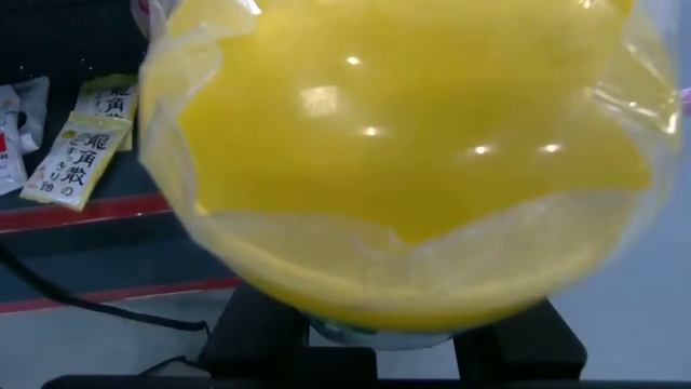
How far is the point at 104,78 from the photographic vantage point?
29.37 inches

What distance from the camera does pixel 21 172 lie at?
25.53 inches

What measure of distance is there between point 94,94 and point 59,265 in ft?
1.397

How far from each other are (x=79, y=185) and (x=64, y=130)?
0.148 metres

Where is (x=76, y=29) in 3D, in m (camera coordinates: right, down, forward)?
(-0.502, -0.312, 0.659)

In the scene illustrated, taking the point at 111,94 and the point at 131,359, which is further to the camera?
the point at 131,359

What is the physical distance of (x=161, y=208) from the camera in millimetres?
639

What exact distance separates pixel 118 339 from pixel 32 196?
520mm

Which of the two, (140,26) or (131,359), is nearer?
(140,26)

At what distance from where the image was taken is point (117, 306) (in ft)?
3.265

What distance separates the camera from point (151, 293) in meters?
1.001

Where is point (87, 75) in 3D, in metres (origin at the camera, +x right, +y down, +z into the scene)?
(-0.544, -0.258, 0.747)

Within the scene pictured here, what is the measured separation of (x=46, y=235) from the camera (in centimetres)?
71.1

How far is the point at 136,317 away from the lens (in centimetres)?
97.9

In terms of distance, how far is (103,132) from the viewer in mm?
673

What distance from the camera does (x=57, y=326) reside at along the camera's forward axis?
0.979m

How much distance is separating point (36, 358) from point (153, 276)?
363mm

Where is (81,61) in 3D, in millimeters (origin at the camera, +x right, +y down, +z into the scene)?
(-534, -276, 716)

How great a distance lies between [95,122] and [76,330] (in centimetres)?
63.7

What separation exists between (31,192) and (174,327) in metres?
0.506
